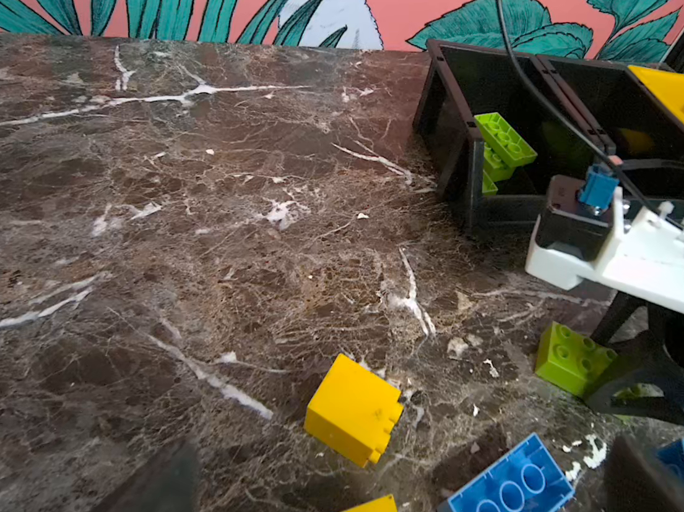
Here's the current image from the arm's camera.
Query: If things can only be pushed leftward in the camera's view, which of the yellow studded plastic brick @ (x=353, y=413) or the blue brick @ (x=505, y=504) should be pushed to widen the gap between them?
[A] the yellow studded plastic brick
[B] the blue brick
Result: A
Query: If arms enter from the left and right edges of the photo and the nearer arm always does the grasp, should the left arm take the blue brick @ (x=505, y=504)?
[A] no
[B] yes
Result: A
